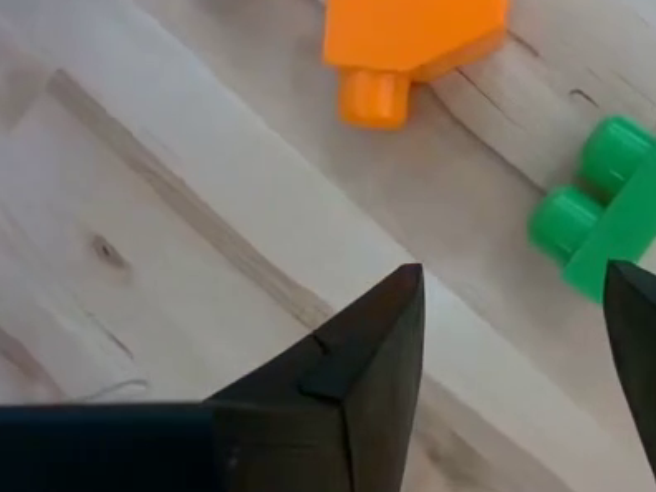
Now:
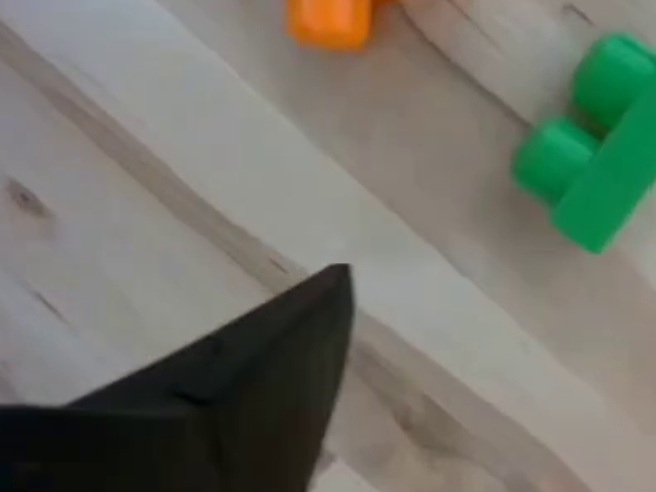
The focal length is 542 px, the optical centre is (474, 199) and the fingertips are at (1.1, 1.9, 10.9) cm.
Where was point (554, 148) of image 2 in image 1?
[563, 212]
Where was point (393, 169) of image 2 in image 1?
[425, 229]
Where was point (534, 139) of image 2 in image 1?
[547, 205]
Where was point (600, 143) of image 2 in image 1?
[604, 209]
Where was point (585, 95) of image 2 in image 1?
[590, 169]
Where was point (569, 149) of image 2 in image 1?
[576, 214]
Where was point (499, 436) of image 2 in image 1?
[516, 468]
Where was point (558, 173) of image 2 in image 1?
[567, 234]
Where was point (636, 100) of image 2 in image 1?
[634, 174]
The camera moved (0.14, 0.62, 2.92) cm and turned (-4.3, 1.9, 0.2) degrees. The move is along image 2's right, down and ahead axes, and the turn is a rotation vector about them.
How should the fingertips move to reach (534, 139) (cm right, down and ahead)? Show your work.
In image 1: (547, 205)
Lens distortion: small
With the camera's turn undone = (547, 205) rotated by (4.3, -1.9, -0.2) degrees = (529, 164)
Disparity in y = 164 − 139 = 25 px
Pixels from centre = 164 − 199 = -35 px
Depth = (focal length × move down − pixels from centre × move ahead) ÷ disparity = (542 × 0.62 − (-35) × 2.92) ÷ 25 = (336.04 − (-102.2)) ÷ 25 = 438.24 ÷ 25 = 17.5 cm
Right of the camera = (x − centre x) × depth ÷ focal length = (534 − 474) × 17.5 ÷ 542 = 1.9 cm
Down from the camera = (y − centre y) × depth ÷ focal length = (139 − 199) × 17.5 ÷ 542 = -1.9 cm
Offset = (right, down, depth) − fingertips = (1.9, -1.9, 17.5) − (1.1, 1.9, 10.9) = (0.8, -3.8, 6.6) cm
Between the fingers? no
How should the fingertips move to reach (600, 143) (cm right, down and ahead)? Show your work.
In image 1: (604, 209)
Lens distortion: small
With the camera's turn undone = (604, 209) rotated by (4.3, -1.9, -0.2) degrees = (585, 168)
Disparity in y = 168 − 143 = 25 px
Pixels from centre = 168 − 199 = -31 px
Depth = (focal length × move down − pixels from centre × move ahead) ÷ disparity = (542 × 0.62 − (-31) × 2.92) ÷ 25 = (336.04 − (-90.52)) ÷ 25 = 426.56 ÷ 25 = 17.1 cm
Right of the camera = (x − centre x) × depth ÷ focal length = (600 − 474) × 17.1 ÷ 542 = 4.0 cm
Down from the camera = (y − centre y) × depth ÷ focal length = (143 − 199) × 17.1 ÷ 542 = -1.8 cm
Offset = (right, down, depth) − fingertips = (4.0, -1.8, 17.1) − (1.1, 1.9, 10.9) = (2.9, -3.7, 6.2) cm
Between the fingers? no
